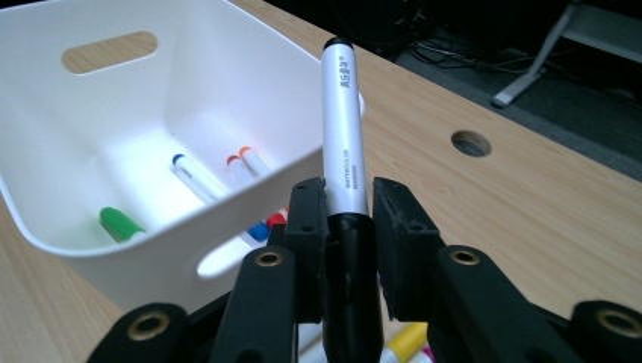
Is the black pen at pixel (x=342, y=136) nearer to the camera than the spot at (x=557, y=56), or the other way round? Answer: the black pen at pixel (x=342, y=136)
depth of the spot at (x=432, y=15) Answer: 196.0 cm
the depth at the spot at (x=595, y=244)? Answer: 31.8 cm
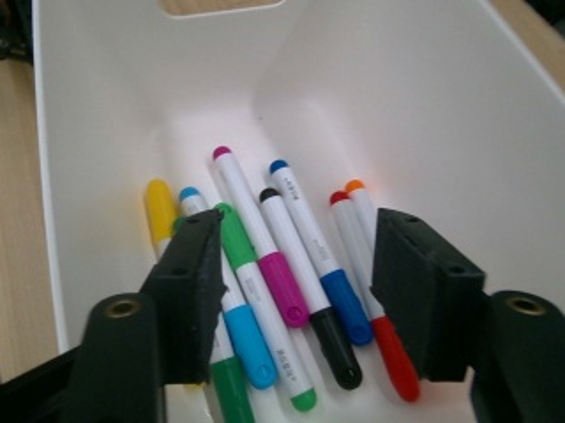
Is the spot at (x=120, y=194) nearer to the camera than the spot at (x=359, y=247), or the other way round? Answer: the spot at (x=120, y=194)
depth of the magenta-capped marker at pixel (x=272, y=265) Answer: 23.6 cm
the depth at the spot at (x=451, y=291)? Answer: 7.2 cm
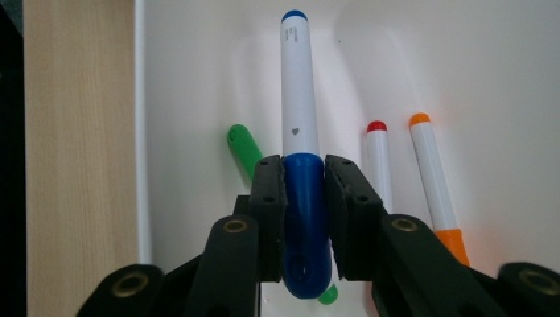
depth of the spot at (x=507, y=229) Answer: 17.6 cm
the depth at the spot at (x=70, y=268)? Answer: 19.2 cm
